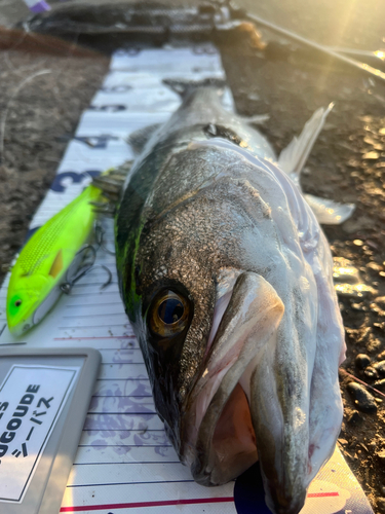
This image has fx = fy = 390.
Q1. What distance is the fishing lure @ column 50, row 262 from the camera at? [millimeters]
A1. 217 millimeters

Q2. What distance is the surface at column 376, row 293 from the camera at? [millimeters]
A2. 210 millimeters

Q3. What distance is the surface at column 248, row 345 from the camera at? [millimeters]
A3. 119 millimeters

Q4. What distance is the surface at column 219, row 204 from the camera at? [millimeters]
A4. 156 millimeters

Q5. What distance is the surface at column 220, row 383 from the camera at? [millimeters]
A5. 117 millimeters

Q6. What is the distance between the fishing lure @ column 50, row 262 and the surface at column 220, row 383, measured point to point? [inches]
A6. 5.4 inches

